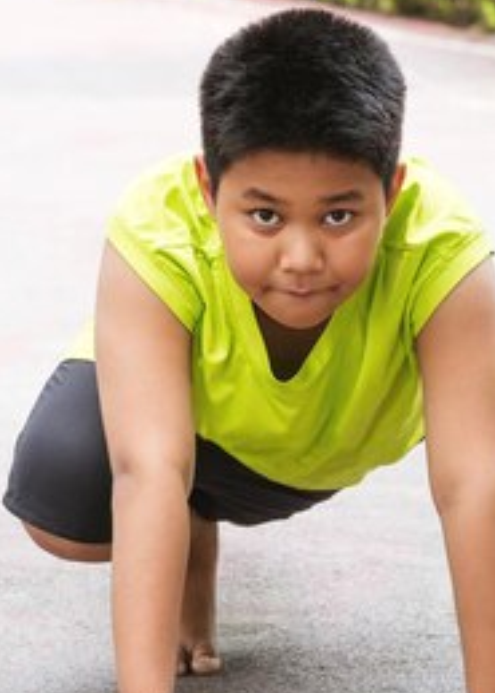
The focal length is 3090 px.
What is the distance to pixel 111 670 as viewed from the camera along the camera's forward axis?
5040 mm

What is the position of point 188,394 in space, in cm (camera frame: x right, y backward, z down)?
(-8, -433, 7)

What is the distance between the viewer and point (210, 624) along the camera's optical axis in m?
5.06

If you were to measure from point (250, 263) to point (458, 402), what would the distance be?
408mm

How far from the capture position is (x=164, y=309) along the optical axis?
4308mm

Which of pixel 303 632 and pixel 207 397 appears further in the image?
pixel 303 632

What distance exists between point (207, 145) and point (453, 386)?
19.5 inches

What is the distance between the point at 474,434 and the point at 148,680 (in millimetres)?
559

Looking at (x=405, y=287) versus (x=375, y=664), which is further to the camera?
(x=375, y=664)

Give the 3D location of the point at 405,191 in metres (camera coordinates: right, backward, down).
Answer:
(0.22, -4.33, -0.22)

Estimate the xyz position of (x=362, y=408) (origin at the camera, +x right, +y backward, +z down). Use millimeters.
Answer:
(164, -4411, 88)

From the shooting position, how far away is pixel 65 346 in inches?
329

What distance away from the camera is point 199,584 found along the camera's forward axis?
198 inches

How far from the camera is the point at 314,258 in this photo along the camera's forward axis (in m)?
4.01

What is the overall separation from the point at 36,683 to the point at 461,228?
45.9 inches

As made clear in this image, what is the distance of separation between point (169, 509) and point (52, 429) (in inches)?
16.8

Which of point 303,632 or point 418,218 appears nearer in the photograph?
point 418,218

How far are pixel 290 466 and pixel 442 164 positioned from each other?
8.13 metres

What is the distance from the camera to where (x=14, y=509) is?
184 inches

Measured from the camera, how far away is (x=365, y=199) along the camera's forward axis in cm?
404

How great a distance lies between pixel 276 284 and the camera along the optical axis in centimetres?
404
